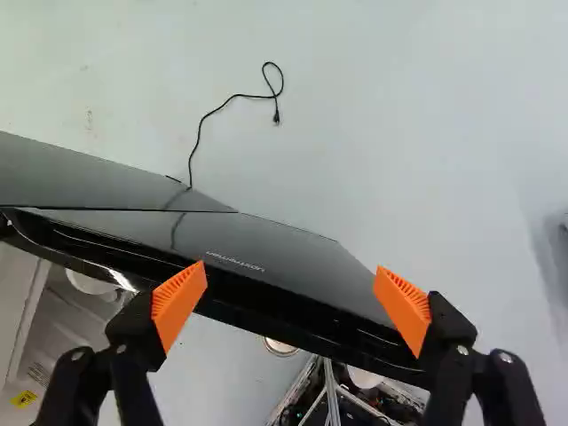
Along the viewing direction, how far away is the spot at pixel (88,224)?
22.2 centimetres
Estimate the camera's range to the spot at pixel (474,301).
98.8 centimetres
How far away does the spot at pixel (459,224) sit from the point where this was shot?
97.7 centimetres
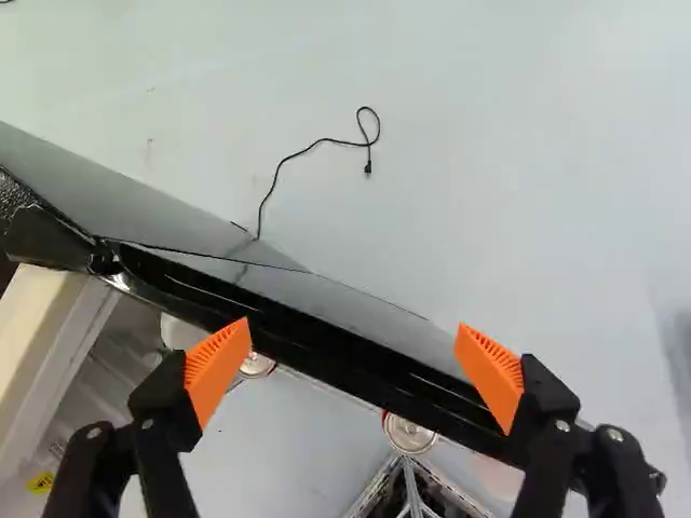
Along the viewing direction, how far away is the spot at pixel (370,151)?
105.3 centimetres
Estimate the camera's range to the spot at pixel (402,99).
105.2 centimetres
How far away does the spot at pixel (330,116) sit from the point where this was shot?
107.3 centimetres
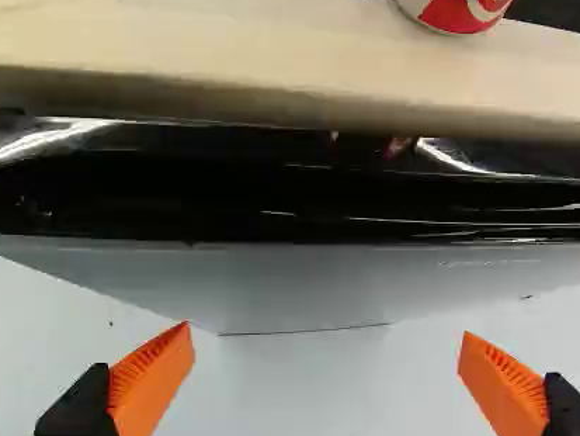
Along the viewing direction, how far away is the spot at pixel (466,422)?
82.6 centimetres
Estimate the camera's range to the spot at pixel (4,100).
14.8 centimetres
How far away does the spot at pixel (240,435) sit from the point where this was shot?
74.9 centimetres
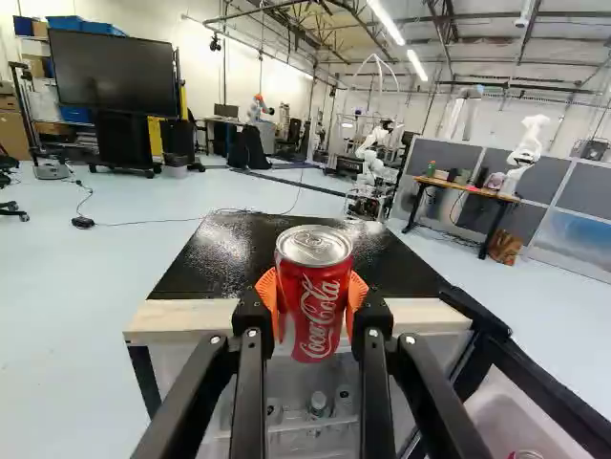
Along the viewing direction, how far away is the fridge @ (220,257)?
41.6 centimetres
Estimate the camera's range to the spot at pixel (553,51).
523.3 centimetres
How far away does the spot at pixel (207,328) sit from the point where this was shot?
26.8 centimetres
